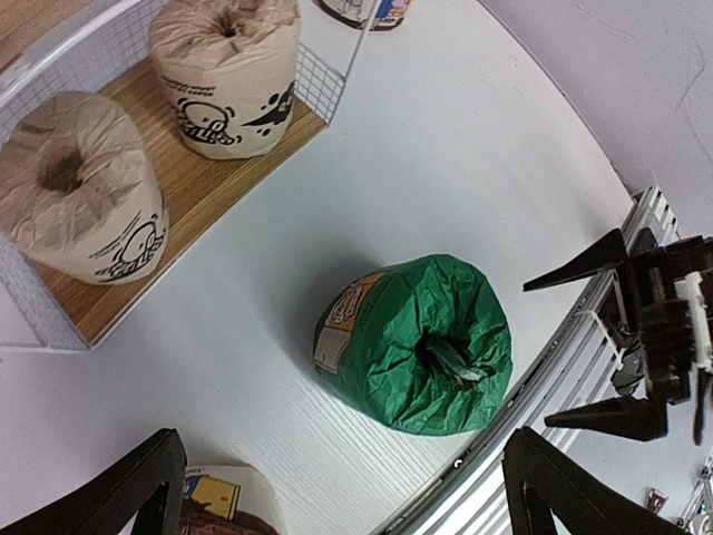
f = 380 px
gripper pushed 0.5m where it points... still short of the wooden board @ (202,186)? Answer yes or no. No
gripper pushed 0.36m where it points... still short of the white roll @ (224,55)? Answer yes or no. No
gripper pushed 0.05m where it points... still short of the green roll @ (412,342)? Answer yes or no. Yes
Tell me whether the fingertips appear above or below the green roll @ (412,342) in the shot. In the shot, the fingertips are below the green roll @ (412,342).
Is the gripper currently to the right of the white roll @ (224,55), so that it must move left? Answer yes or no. Yes
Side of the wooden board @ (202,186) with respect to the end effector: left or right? Looks like left.
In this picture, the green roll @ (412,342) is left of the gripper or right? Confirmed: right.
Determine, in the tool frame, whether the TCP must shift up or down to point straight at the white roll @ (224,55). Shift up.
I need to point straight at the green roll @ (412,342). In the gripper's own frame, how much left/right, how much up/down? Go 0.039m right and 0.048m down.
